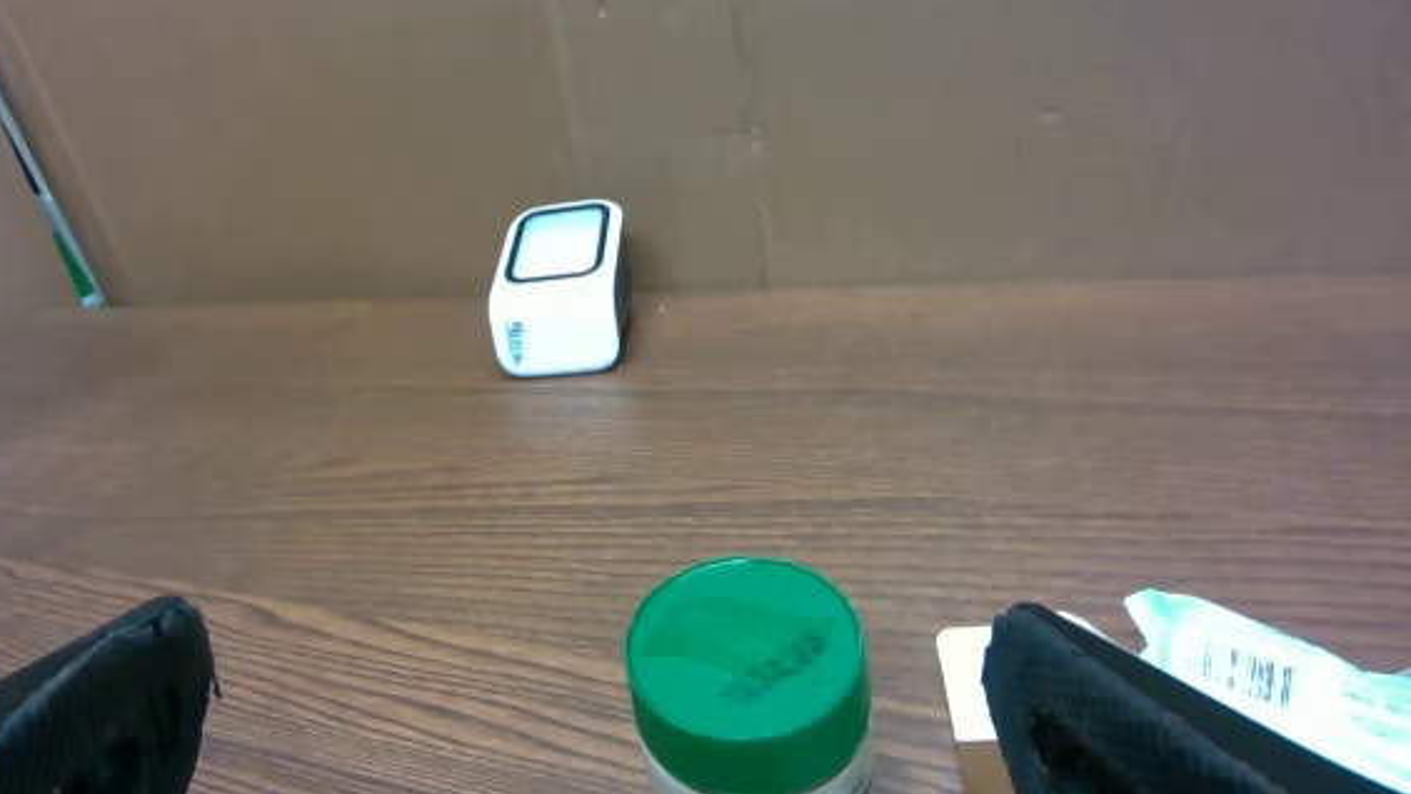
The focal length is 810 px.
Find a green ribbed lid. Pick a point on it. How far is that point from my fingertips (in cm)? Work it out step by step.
Where the fingertips would meet: at (602, 641), depth ≈ 9.5 cm
Green ribbed lid: at (747, 647), depth ≈ 21.9 cm
Ahead = object depth - fingertip depth = 21.9 - 9.5 = 12.4 cm
Right of the fingertips ≈ 3.9 cm
Down from the fingertips ≈ 4.8 cm
Total distance = √(ahead² + right² + down²) = √(12.4² + 3.9² + 4.8²) = 13.9 cm
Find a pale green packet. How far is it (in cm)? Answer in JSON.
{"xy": [1337, 707], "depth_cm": 20.6}
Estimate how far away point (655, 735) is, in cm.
21.1
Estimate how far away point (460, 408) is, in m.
0.552
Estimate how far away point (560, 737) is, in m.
0.302
